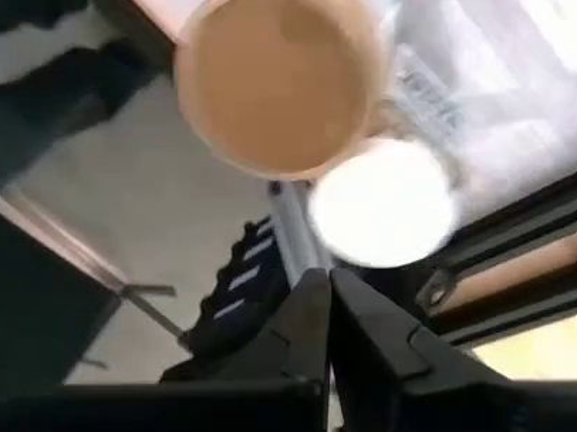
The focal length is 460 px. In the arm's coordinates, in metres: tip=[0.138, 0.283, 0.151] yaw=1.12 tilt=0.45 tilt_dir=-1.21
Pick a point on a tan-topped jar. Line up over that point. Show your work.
Tan-topped jar: pixel (283, 73)
Spot straight below the gripper: (404, 60)
Gap right in the image ≈ -0.026 m
Gap up in the image ≈ 0.032 m (measured in the arm's xy plane; from this camera angle, the point appears below the landing spot)
Image right, in the arm's axes = (cos(yaw), sin(yaw)) = (cos(1.12), sin(1.12)) = (0.436, 0.900)
Image up, in the arm's axes = (-sin(yaw), cos(yaw)) = (-0.900, 0.436)
Move = gap right × image right + gap up × image up = -0.026 × (0.436, 0.900) + 0.032 × (-0.900, 0.436) = (-0.040, -0.009) m
Target = tip + move = (0.138, 0.283) + (-0.040, -0.009) = (0.098, 0.274) m
Length of the move = √((-0.040)² + (-0.009)²) = 0.041 m
Lined up to begin with (within 0.02 m)? 0.041 ≥ 0.02, so no
